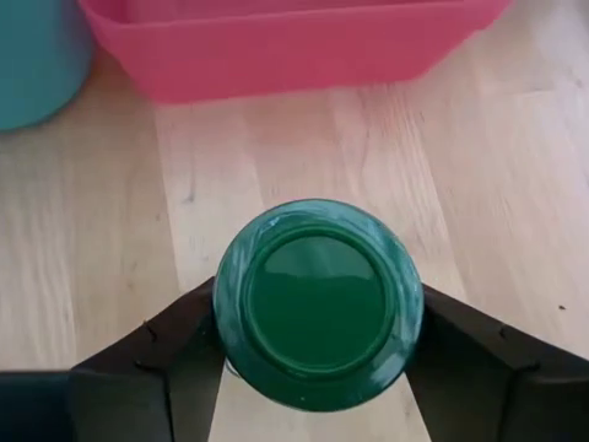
1. Judge whether the pink tray seen at column 292, row 49 lies more than 37 centimetres away from the camera. (yes/no)
No.
2. how far away is pixel column 73, row 80 from the camera in this shot
Use cm.
About 17.3 centimetres.
3. whats closer to the camera pixel column 509, row 257 or pixel column 97, row 362
Pixel column 97, row 362.
4. I'm wondering how far pixel column 519, row 235 is from the pink tray seen at column 292, row 49. Use cm.
About 15.6 centimetres.
